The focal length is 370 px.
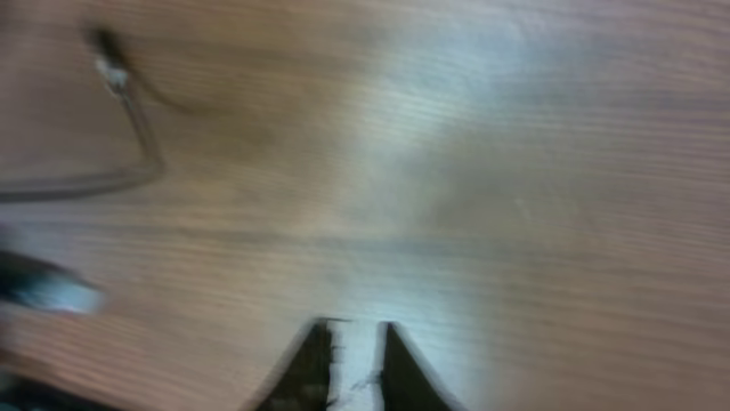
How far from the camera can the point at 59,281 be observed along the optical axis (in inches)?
11.65

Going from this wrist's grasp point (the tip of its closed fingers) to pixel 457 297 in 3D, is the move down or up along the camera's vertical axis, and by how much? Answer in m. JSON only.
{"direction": "down", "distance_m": 0.022}

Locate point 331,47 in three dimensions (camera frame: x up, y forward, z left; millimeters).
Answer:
(90, 212, 18)

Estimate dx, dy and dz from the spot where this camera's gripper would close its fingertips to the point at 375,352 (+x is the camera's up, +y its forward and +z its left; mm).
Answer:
(-63, 149, -9)

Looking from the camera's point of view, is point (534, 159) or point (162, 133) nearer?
point (534, 159)

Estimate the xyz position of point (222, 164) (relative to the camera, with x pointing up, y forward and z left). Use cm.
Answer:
(2.6, 24.3, 9.1)

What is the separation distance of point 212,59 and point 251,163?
0.068m

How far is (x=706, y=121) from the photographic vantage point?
0.178 m

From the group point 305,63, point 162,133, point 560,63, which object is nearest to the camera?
point 560,63

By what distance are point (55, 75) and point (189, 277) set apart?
0.171m

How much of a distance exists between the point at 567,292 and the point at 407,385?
183mm

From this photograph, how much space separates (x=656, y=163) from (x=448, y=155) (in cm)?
10.4

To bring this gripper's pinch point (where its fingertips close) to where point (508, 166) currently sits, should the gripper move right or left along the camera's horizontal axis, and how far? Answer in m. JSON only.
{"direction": "right", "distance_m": 0.081}

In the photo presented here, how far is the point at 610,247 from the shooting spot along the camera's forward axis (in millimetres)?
199

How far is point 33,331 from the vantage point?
314mm

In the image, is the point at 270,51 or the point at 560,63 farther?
the point at 270,51

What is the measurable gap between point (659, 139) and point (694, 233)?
5.2 cm

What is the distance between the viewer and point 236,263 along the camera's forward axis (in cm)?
25.5

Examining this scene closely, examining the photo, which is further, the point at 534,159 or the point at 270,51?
the point at 270,51

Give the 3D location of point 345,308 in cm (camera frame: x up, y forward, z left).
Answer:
(-6.9, 24.3, 1.1)

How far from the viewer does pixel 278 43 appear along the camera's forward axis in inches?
8.61

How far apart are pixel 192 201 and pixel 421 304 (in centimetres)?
16.8

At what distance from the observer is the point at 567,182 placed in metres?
0.198

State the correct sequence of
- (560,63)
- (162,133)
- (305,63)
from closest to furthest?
(560,63)
(305,63)
(162,133)

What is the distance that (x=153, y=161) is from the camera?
254 millimetres

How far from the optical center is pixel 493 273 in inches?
8.52

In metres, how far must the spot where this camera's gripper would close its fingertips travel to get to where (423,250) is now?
0.134
